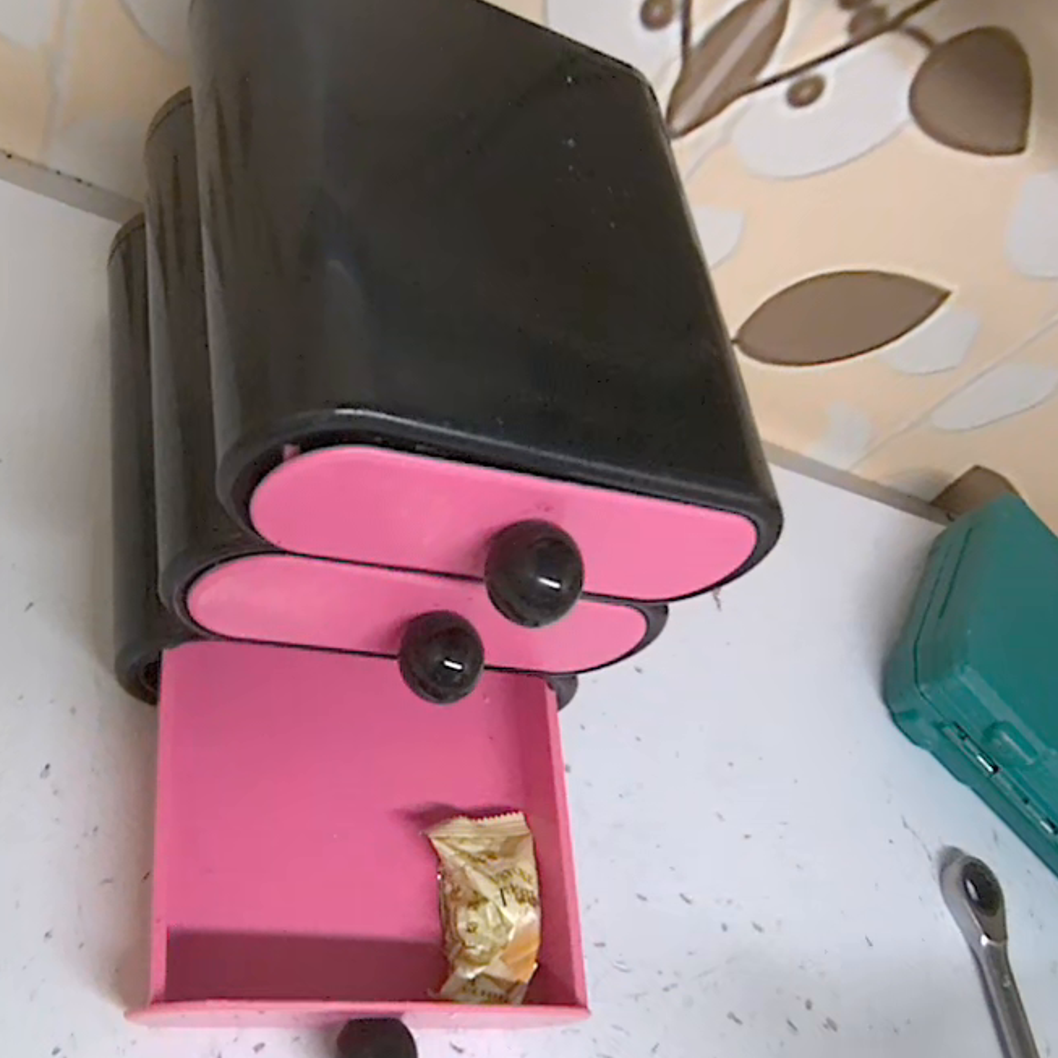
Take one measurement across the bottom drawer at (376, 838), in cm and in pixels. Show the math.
Physical size ~ 16.8 cm
Opposite edges: (155, 829), (570, 847)
Apparent size = sqrt((570 - 155)**2 + (847 - 829)**2) = 415 px
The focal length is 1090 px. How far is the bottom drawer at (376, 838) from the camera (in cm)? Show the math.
Distance = focal length * physical size / apparent size = 1090 * 16.8 / 415 = 44.1 cm
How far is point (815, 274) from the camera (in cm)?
60.7
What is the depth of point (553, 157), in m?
0.379
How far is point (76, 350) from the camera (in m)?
0.483
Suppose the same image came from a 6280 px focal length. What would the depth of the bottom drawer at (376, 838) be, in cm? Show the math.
Distance = focal length * physical size / apparent size = 6280 * 16.8 / 415 = 254.2 cm
